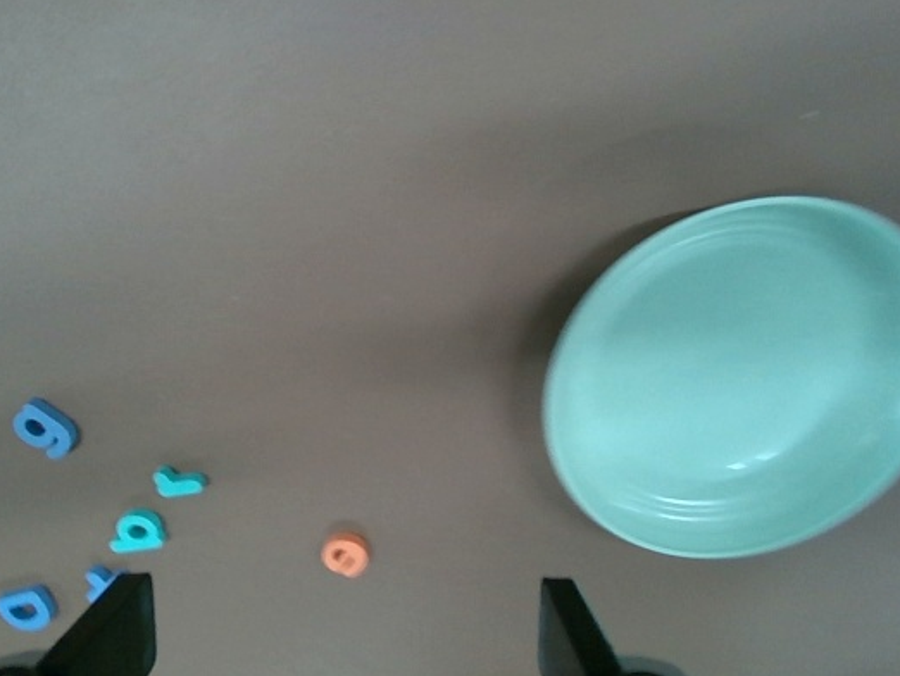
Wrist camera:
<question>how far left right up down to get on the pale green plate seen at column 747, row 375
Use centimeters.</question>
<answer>right by 19.6 centimeters / up by 2.5 centimeters</answer>
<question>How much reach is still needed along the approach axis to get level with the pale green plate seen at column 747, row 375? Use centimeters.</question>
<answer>18.7 centimeters</answer>
